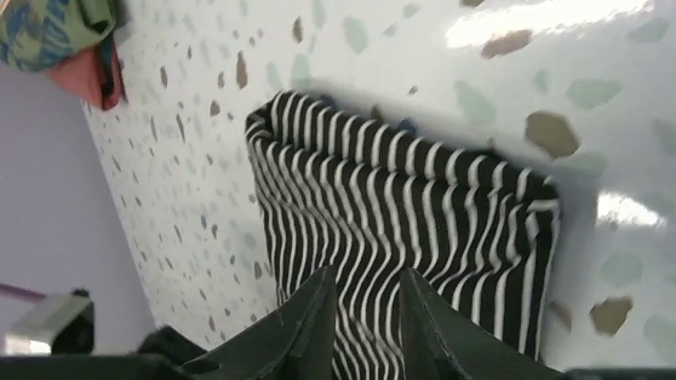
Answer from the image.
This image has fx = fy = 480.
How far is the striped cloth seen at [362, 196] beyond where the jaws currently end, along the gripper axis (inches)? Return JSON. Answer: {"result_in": 3}
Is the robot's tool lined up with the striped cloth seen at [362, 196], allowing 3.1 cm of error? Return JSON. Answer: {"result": false}
